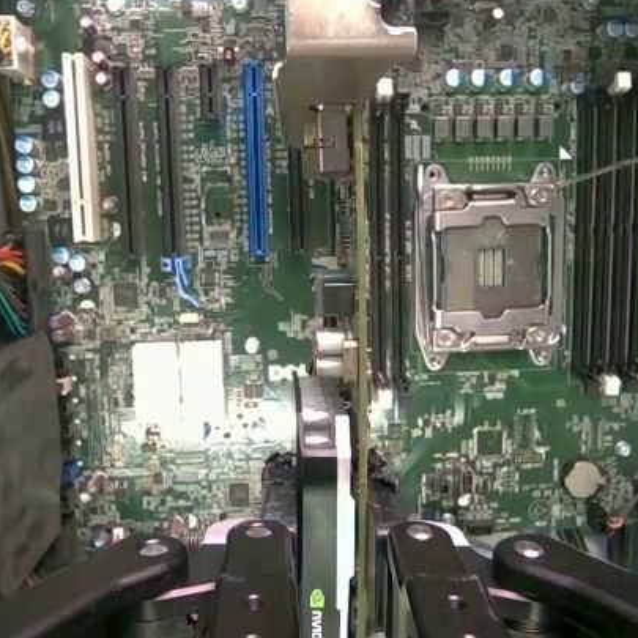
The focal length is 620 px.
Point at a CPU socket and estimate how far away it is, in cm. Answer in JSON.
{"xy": [490, 254], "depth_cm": 31.0}
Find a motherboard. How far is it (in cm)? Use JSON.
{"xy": [202, 254], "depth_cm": 30.6}
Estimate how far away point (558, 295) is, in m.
0.315
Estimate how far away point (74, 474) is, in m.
0.314
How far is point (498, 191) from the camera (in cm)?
30.6
